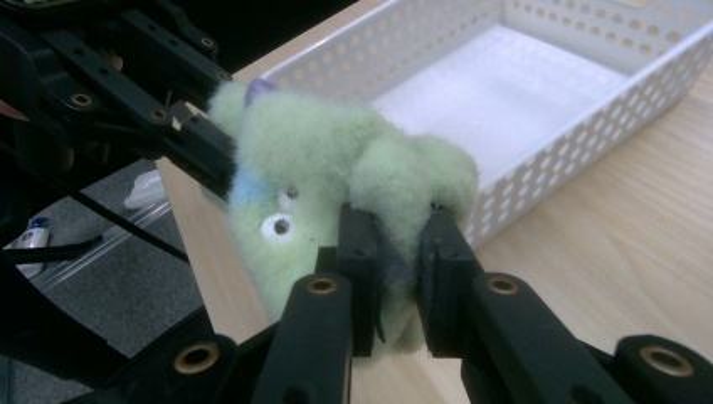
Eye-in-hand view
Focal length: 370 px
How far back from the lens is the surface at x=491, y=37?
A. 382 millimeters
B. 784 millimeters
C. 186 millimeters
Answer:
A
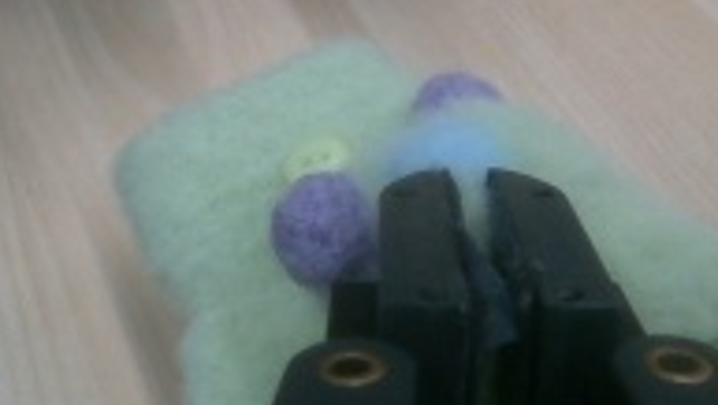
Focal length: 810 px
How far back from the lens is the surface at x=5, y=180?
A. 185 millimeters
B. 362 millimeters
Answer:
A
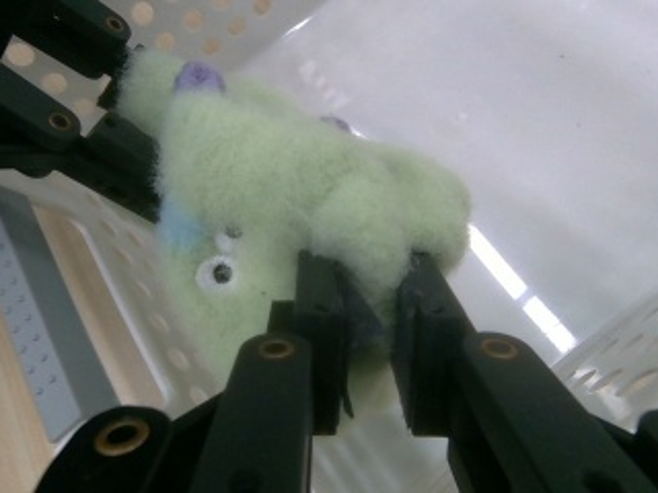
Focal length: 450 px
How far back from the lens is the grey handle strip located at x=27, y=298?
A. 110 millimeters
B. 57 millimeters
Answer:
A
